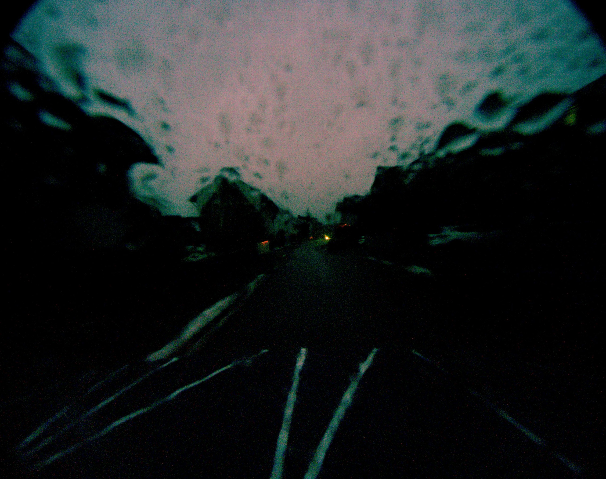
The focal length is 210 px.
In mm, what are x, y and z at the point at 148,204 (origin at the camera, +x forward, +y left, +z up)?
(9307, 6802, 1634)

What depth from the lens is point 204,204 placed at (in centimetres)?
2850

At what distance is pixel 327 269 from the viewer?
11.4 metres

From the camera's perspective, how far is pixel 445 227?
15.9m

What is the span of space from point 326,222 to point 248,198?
21.2m

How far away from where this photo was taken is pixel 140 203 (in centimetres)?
909

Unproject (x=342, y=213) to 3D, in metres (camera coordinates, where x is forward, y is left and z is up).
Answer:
(61.38, -11.14, 8.09)

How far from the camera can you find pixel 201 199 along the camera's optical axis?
93.2 ft

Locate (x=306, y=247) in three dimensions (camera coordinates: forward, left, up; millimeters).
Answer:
(37964, -475, -964)

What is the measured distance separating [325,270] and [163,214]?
8333 millimetres

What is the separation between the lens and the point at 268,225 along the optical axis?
3328 centimetres

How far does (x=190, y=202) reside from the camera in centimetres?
2861

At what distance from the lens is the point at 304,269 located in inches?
458

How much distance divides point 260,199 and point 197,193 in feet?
27.0

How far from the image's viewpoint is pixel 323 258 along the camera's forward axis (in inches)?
690
